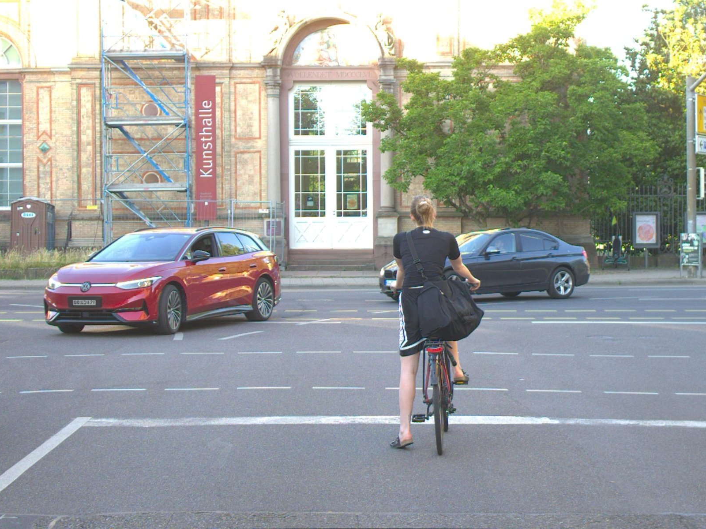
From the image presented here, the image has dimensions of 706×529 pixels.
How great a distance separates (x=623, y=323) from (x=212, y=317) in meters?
6.44

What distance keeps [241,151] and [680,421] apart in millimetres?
36132

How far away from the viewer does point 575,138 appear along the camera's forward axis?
4300cm

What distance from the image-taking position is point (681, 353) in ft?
62.8

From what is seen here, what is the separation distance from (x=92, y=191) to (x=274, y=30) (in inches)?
301

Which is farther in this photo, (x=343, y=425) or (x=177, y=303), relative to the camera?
(x=177, y=303)

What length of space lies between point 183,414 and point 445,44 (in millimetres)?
36121

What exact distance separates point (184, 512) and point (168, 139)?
40.2 meters

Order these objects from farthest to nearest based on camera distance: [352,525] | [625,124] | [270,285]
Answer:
[625,124]
[270,285]
[352,525]

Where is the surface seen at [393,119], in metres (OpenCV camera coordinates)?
(1.16, -4.18, 43.68)

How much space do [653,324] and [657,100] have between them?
96.0 ft

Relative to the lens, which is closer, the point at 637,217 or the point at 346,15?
the point at 346,15

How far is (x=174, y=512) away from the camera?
8.22 metres

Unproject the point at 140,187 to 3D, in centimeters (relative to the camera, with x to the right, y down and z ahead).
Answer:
(-641, -231, 4555)

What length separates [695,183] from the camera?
50.1 metres

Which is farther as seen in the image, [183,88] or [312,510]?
[183,88]

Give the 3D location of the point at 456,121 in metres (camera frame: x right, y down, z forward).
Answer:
(3.05, -4.22, 44.71)

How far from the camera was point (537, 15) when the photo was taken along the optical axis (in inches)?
1870

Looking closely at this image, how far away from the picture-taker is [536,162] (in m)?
42.1

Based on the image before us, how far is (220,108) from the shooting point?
44246 millimetres

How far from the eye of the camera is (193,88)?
4764 centimetres

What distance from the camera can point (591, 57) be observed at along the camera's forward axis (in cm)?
4450

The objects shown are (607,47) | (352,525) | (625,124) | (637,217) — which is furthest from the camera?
(637,217)
